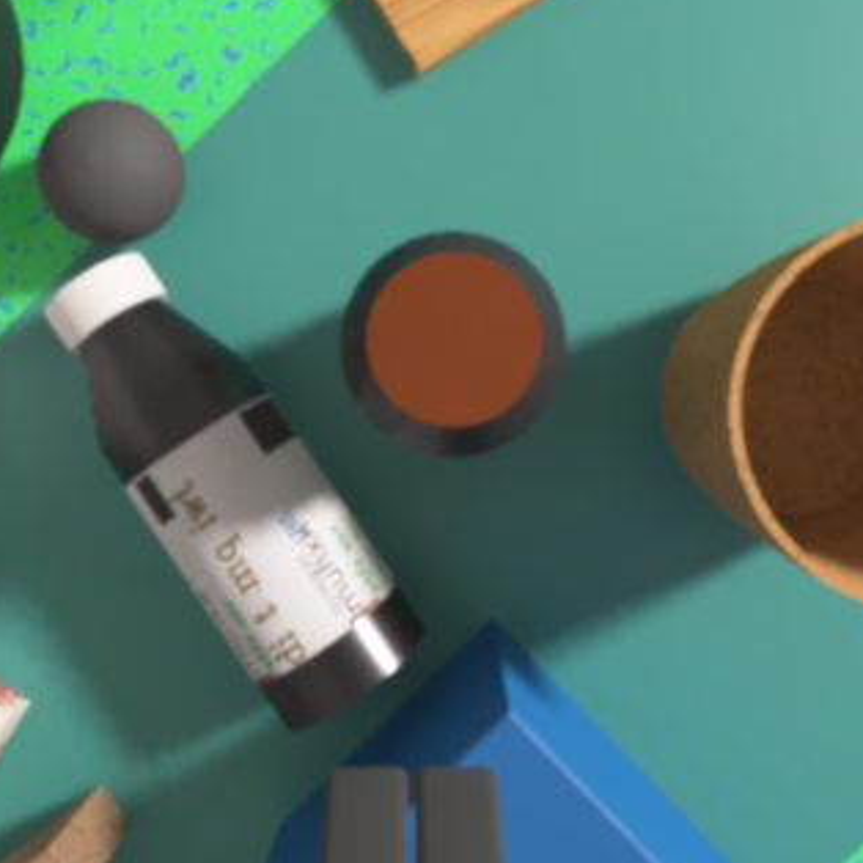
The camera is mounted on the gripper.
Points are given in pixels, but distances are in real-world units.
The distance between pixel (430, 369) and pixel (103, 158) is 12.8 centimetres.
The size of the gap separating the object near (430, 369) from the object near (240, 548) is 2.4 centimetres.
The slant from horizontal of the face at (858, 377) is 0 deg.
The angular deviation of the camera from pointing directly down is 4 deg.
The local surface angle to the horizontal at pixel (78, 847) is 90 deg.
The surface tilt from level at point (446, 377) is 0 deg.
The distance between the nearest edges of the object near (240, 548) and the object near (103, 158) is 0.5 centimetres.
